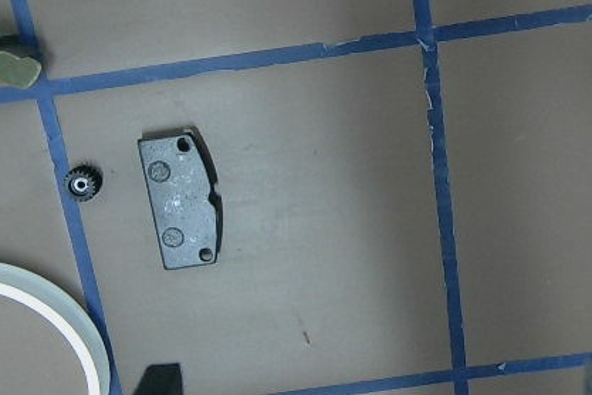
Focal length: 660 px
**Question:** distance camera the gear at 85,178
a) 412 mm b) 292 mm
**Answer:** a

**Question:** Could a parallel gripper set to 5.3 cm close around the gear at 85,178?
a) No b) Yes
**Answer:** b

